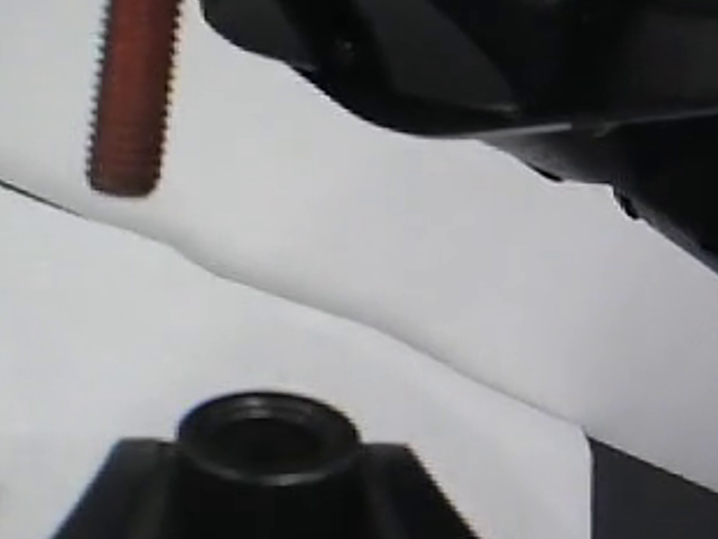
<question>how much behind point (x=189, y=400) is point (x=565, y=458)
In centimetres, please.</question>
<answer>10.2 cm</answer>
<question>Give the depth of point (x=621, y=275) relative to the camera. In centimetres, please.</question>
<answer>75.7 cm</answer>
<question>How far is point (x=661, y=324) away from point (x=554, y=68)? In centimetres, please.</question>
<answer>62.3 cm</answer>
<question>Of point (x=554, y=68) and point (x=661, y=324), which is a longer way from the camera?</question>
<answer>point (x=661, y=324)</answer>
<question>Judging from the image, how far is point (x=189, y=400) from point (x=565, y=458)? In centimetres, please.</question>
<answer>25.0 cm</answer>
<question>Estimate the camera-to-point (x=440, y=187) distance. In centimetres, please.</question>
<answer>76.0 cm</answer>
